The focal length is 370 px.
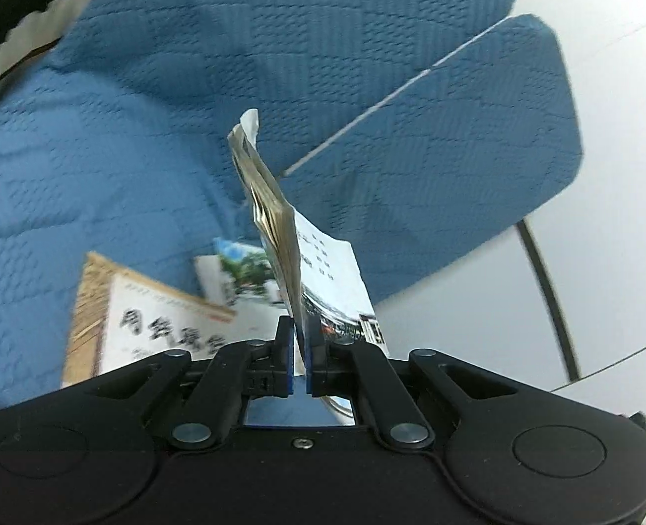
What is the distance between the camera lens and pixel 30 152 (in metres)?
0.289

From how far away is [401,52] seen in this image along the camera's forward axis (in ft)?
1.298

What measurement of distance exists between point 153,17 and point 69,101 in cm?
14.6

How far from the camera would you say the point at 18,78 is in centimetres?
28.6

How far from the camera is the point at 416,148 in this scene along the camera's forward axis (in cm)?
47.4

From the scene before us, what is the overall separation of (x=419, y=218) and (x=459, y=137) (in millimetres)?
148

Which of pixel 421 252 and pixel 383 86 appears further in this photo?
pixel 421 252

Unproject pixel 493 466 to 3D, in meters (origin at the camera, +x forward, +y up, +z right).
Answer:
(0.051, -0.034, 0.029)

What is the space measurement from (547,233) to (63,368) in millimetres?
823

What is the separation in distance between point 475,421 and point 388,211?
0.498 m

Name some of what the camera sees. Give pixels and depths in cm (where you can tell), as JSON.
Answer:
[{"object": "brown-bordered book", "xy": [139, 320], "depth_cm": 30.0}, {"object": "thin notebook", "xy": [271, 211]}, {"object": "blue sofa seat", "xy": [80, 162], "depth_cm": 34.5}]

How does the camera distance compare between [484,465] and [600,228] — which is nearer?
[484,465]

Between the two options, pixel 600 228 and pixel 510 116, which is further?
pixel 600 228

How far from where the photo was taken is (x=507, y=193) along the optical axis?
552 millimetres

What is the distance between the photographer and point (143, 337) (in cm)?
29.6

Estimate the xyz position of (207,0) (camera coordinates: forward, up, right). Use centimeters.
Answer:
(32.3, 28.8, -12.5)

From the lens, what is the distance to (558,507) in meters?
0.039

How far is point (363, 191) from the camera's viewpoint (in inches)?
20.39
